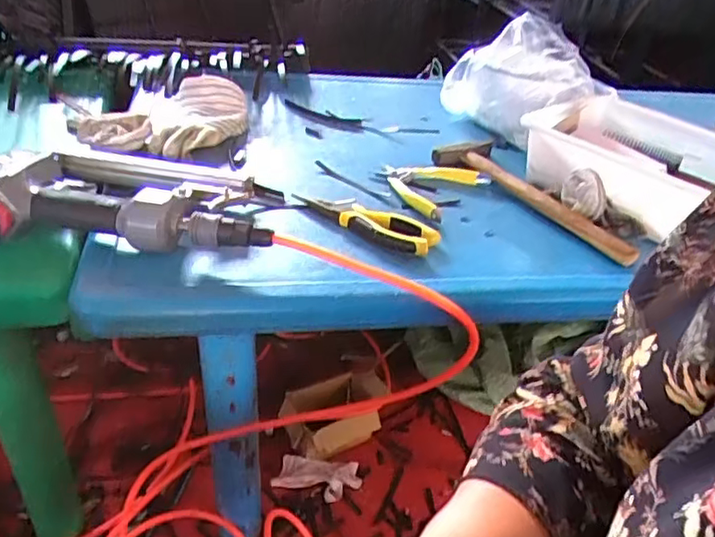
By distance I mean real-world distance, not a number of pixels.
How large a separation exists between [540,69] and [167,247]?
1.844 ft

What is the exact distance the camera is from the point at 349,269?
543mm

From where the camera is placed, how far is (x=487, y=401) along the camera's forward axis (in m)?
1.101

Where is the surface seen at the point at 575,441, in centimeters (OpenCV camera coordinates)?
(11.0, 8.7, 30.4)

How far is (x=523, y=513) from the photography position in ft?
0.842

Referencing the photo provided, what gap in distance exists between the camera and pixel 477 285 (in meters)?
0.572

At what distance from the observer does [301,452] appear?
0.981m

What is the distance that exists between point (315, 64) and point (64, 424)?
781 millimetres

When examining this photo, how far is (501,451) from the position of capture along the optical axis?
29.9 centimetres

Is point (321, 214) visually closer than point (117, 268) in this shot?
No

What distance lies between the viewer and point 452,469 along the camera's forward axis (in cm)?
106.2

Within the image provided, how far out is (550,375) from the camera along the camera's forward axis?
0.345m

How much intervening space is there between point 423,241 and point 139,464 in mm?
700

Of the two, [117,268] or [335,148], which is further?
[335,148]

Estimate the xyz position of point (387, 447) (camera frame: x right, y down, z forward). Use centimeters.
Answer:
(5.2, 30.4, 103.3)

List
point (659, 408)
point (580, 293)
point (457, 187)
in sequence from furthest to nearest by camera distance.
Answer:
point (457, 187) → point (580, 293) → point (659, 408)

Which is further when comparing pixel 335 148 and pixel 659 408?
pixel 335 148

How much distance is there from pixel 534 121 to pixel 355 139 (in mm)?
246

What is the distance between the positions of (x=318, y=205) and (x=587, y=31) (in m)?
1.244

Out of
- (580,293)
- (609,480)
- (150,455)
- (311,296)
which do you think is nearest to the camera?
(609,480)

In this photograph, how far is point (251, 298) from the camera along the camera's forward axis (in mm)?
531

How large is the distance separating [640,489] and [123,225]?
0.462m

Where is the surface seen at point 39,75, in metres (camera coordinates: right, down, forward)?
(-0.493, -0.299, 0.937)
